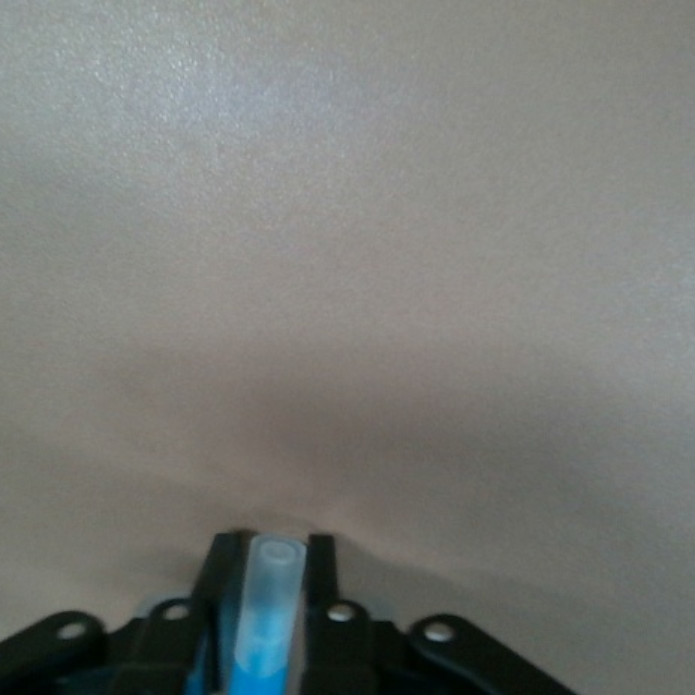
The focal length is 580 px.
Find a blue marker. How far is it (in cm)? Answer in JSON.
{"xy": [277, 560], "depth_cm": 14.9}
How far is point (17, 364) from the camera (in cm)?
15.6
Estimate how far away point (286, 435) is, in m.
0.156
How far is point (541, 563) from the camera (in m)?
0.160
